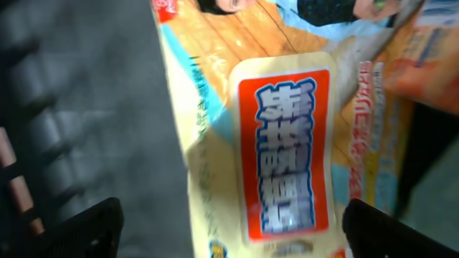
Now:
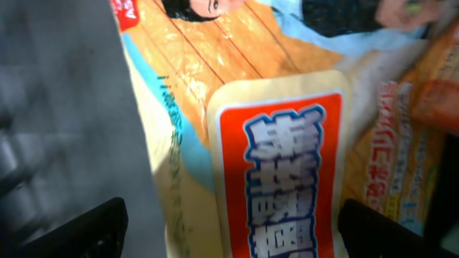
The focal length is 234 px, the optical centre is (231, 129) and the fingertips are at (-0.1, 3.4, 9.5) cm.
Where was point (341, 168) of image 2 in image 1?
[330, 129]
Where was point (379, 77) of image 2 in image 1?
[357, 57]
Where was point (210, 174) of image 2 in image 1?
[229, 130]
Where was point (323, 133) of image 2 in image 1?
[315, 101]
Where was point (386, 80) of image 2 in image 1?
[362, 60]
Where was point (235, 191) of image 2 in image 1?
[247, 147]
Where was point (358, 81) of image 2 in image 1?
[342, 60]
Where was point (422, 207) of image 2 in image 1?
[397, 164]
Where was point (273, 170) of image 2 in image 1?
[277, 129]
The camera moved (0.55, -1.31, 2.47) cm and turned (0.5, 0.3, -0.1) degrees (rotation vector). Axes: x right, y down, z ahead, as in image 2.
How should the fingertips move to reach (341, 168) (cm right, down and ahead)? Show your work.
Same point in image 1: (330, 129)
Lens distortion: small
With the camera's turn undone = (330, 129) rotated by (-0.5, -0.3, 0.1) degrees = (329, 131)
Parallax in y = 131 - 168 = -37 px
Pixels from centre = 131 - 129 = 2 px
Depth = (focal length * move down - pixels from centre * move ahead) / parallax = (234 * (-1.31) - 2 * 2.47) / (-37) = (-306.54 - 4.94) / (-37) = -311.48 / (-37) = 8.4 cm
Right of the camera = (x - centre x) * depth / focal length = (341 - 231) * 8.4 / 234 = 3.9 cm
Down from the camera = (y - centre y) * depth / focal length = (168 - 129) * 8.4 / 234 = 1.4 cm
Offset = (right, down, depth) - fingertips = (3.9, 1.4, 8.4) - (-0.1, 3.4, 9.5) = (4.0, -2.0, -1.1) cm
Between the fingers? no
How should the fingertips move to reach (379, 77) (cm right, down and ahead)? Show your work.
Same point in image 1: (357, 57)
Lens distortion: small
With the camera's turn undone = (357, 57) rotated by (-0.5, -0.3, 0.1) degrees = (355, 60)
Parallax in x = 355 - 379 = -24 px
Pixels from centre = 355 - 231 = 124 px
Depth = (focal length * move right - pixels from centre * move ahead) / parallax = (234 * 0.55 - 124 * 2.47) / (-24) = (128.7 - 306.28) / (-24) = -177.58 / (-24) = 7.4 cm
Right of the camera = (x - centre x) * depth / focal length = (379 - 231) * 7.4 / 234 = 4.7 cm
Down from the camera = (y - centre y) * depth / focal length = (77 - 129) * 7.4 / 234 = -1.6 cm
Offset = (right, down, depth) - fingertips = (4.7, -1.6, 7.4) - (-0.1, 3.4, 9.5) = (4.8, -5.0, -2.1) cm
Between the fingers? no
